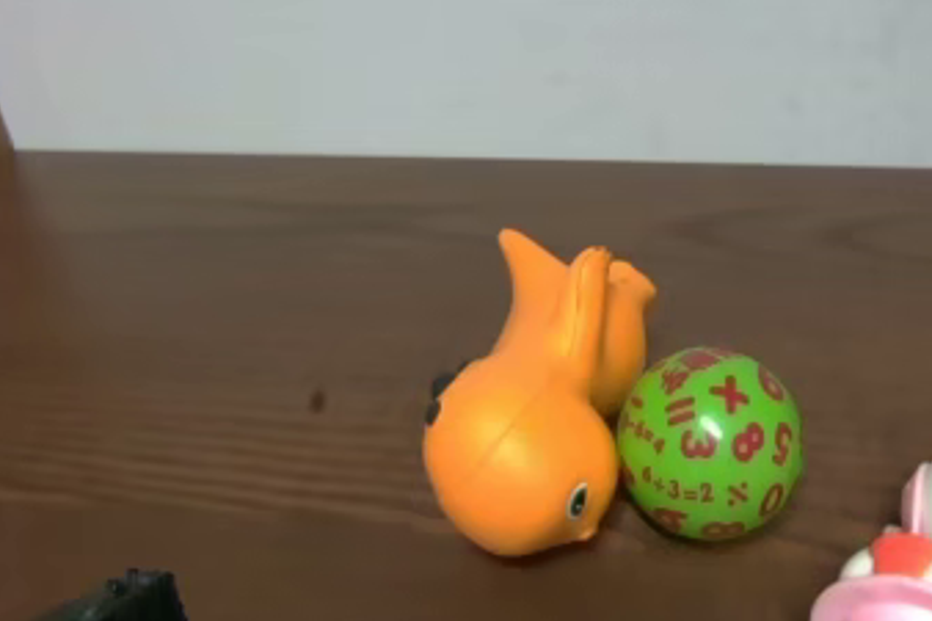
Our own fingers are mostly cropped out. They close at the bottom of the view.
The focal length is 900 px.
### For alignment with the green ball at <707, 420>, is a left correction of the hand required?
Nope

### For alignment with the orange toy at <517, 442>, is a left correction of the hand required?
Yep

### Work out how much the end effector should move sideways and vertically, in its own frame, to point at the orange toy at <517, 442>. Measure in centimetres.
To line the gripper up with the orange toy at <517, 442> in its own frame, it should move 2.5 cm left and 9.9 cm down.

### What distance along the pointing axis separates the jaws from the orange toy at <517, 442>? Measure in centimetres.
The axial distance from the jaws to the orange toy at <517, 442> is 17.3 cm.

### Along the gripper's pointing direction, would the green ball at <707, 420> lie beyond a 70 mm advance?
Yep

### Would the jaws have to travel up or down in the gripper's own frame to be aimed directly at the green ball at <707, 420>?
In the end effector's frame, pointing straight at the green ball at <707, 420> requires the gripper to move down.

